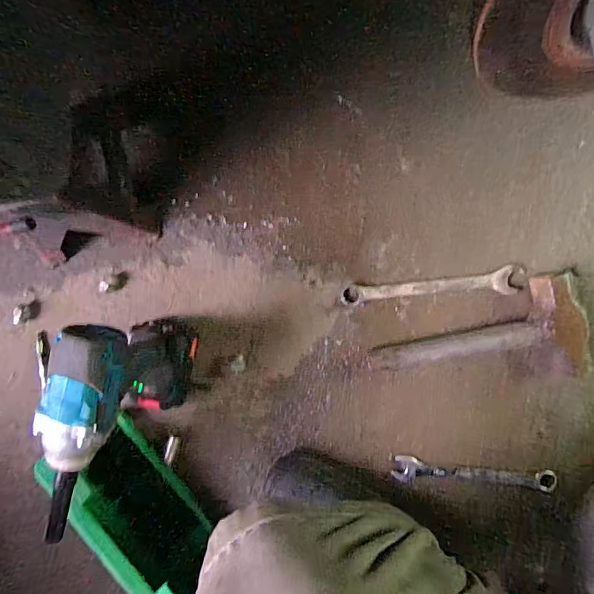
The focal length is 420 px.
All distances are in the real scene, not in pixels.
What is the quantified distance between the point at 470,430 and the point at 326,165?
40.0 cm

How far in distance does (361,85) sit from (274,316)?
0.318 metres

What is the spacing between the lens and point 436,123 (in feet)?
1.744

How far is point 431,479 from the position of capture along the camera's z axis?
0.555 meters

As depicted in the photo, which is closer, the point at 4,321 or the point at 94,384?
the point at 94,384

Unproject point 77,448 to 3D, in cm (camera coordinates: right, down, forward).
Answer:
(-19.6, 13.5, 37.3)

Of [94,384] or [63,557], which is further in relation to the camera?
[63,557]

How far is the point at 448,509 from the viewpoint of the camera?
1.793 feet

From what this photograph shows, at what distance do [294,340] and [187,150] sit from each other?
294 mm

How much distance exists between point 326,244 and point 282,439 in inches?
10.84

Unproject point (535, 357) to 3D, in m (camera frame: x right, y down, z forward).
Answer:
(0.309, 0.079, 0.541)

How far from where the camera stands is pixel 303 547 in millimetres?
205

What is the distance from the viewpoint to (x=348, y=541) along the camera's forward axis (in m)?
0.216

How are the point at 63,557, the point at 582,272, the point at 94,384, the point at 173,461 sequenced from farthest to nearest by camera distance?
the point at 173,461
the point at 582,272
the point at 63,557
the point at 94,384

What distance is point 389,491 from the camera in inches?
21.99

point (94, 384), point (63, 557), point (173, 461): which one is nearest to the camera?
point (94, 384)

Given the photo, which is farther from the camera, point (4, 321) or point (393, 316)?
point (4, 321)

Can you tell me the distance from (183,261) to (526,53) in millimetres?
498

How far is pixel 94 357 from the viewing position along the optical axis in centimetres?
36.1

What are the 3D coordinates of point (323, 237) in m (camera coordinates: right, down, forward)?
(0.035, -0.080, 0.562)

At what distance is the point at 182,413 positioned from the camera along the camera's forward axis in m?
0.572

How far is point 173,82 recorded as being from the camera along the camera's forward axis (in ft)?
1.743

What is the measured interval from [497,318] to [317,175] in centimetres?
29.8
